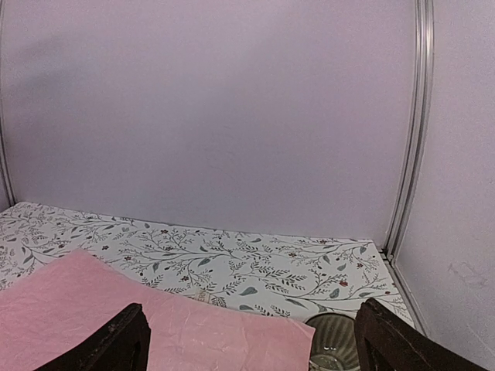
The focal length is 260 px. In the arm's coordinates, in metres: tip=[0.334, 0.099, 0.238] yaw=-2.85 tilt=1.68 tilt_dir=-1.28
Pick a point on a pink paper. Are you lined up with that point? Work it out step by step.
Pink paper: pixel (67, 299)
Spot straight below the gripper: below the image
Gap right in the image ≈ -0.306 m
Gap up in the image ≈ 0.192 m
Image right, in the arm's axes = (cos(yaw), sin(yaw)) = (cos(-2.85), sin(-2.85)) = (-0.958, -0.287)
Image up, in the arm's axes = (-sin(yaw), cos(yaw)) = (0.287, -0.958)
Move = gap right · image right + gap up · image up = -0.306 · (-0.958, -0.287) + 0.192 · (0.287, -0.958) = (0.348, -0.096) m
New position = tip + move = (0.334, 0.099) + (0.348, -0.096) = (0.682, 0.003) m
Length of the move = √(0.348² + (-0.096)²) = 0.361 m
Lined up (within 0.02 m)? 0.361 ≥ 0.02, so no
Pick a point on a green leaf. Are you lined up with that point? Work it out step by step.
Green leaf: pixel (250, 290)
Spot straight below the gripper: below the image
Gap right in the image ≈ 0.005 m
Gap up in the image ≈ 0.272 m
Image right, in the arm's axes = (cos(yaw), sin(yaw)) = (cos(-2.85), sin(-2.85)) = (-0.958, -0.287)
Image up, in the arm's axes = (-sin(yaw), cos(yaw)) = (0.287, -0.958)
Move = gap right · image right + gap up · image up = 0.005 · (-0.958, -0.287) + 0.272 · (0.287, -0.958) = (0.073, -0.262) m
New position = tip + move = (0.334, 0.099) + (0.073, -0.262) = (0.407, -0.163) m
Length of the move = √(0.073² + (-0.262)²) = 0.272 m
Lined up (within 0.02 m)? 0.272 ≥ 0.02, so no
